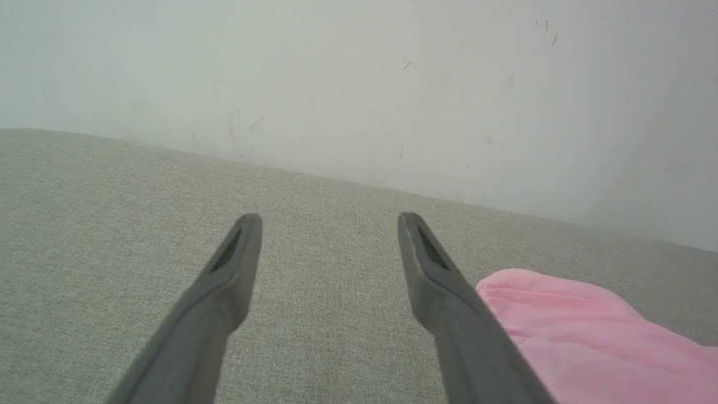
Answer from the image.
(1) Note to self: check how much farther the point at (226,86) is from the camera than the garment at (602,360). (Unit: cm) A rough figure will do.
Solution: 29 cm
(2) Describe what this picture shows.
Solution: Two dark gripper fingers reach over a grey woven-textured surface with a pink cloth at the lower right and a scuffed white wall behind.
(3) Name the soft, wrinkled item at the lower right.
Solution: a piece of pink fabric
